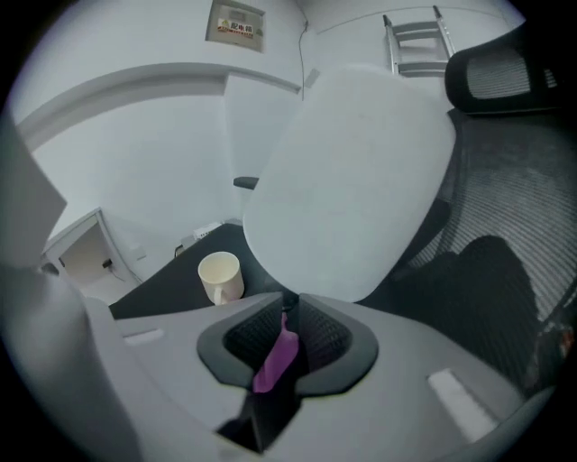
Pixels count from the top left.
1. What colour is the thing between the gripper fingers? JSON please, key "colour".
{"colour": "purple"}
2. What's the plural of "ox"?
Oxen
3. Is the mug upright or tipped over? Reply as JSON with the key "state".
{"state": "upright"}
4. Tell me the distance from the viewpoint to point (219, 291). I need it in cm.
I'd estimate 22.7 cm.
5. How far away from the viewer does the cup at pixel (219, 275) sit (cm)?
It's about 29.3 cm away.
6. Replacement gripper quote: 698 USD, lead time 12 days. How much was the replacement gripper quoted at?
698 USD
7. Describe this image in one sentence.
A fisheye view past a gripper's two dark fingers shows a pale mug, a large white rounded panel, a mesh-backed office chair and a ladder in a white-walled room.
